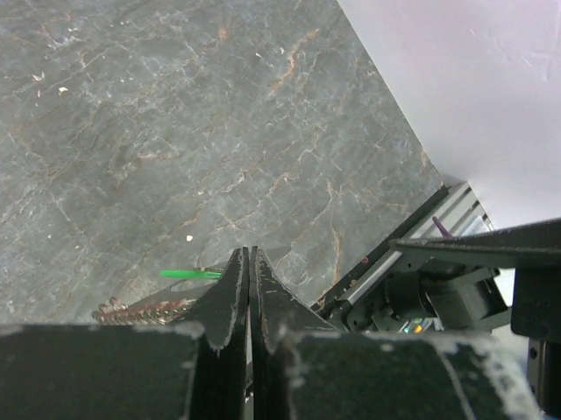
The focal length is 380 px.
> Next, the distance between the spot at (202,116) and the green-headed key at pixel (188,274).
a. 90.7 centimetres b. 19.3 centimetres c. 8.9 centimetres d. 41.8 centimetres
b
> Find the difference in distance from the camera, the spot at (323,251) versus the green-headed key at pixel (188,274).
a. 22.9 centimetres b. 10.5 centimetres
b
> The spot at (202,116) vs the spot at (554,25): is the first one nearer the camera?
a. Yes b. No
a
